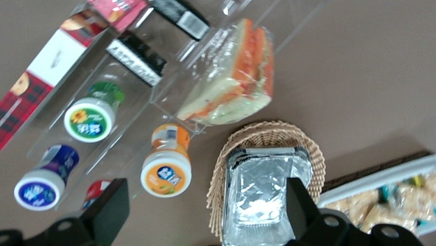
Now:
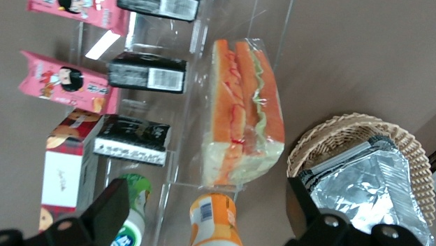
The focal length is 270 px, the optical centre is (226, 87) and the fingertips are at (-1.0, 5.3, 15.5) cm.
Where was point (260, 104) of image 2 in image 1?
[262, 71]
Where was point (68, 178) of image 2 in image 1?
[63, 60]
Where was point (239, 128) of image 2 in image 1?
[248, 77]
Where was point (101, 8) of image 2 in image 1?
out of view
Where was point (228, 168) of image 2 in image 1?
[218, 104]
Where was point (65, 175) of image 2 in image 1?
[62, 56]
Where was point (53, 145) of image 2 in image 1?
[68, 27]
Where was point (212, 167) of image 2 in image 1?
[206, 99]
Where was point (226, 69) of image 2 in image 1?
[247, 40]
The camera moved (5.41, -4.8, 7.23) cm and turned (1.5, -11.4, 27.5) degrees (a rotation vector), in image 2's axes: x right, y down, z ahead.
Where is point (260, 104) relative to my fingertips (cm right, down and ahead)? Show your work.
Same point in image 1: (262, 71)
Lens distortion: small
Without the rotation = (262, 71) rotated by (-1.5, 11.4, -27.5) degrees = (306, 49)
Disparity in y = 49 - 104 = -55 px
Pixels from centre = 49 - 87 = -38 px
Depth = (focal length × move down - pixels from centre × move ahead) / disparity = (270 × (-4.8) - (-38) × 7.23) / (-55) = (-1296 - (-274.74)) / (-55) = -1021.26 / (-55) = 18.6 cm
Right of the camera = (x - centre x) × depth / focal length = (260 - 226) × 18.6 / 270 = 2.3 cm
Down from the camera = (y - centre y) × depth / focal length = (104 - 87) × 18.6 / 270 = 1.2 cm
From the fingertips = (right, down, depth) - fingertips = (2.3, 1.2, 18.6) - (-1.0, 5.3, 15.5) = (3.3, -4.1, 3.1) cm
Would the fingertips close on that exact spot? no
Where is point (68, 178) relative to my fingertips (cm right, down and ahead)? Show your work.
Same point in image 1: (63, 60)
Lens distortion: small
Without the rotation = (63, 60) rotated by (-1.5, 11.4, -27.5) degrees = (134, 128)
Disparity in x = 134 - 68 = 66 px
Pixels from centre = 134 - 226 = -92 px
Depth = (focal length × move right - pixels from centre × move ahead) / disparity = (270 × 5.41 - (-92) × 7.23) / 66 = (1460.7 - (-665.16)) / 66 = 2125.86 / 66 = 32.2 cm
Right of the camera ≈ -19.1 cm
Down from the camera ≈ 10.9 cm
From the fingertips = (right, down, depth) - fingertips = (-19.1, 10.9, 32.2) - (-1.0, 5.3, 15.5) = (-18.1, 5.6, 16.7) cm
Would the fingertips close on that exact spot? no
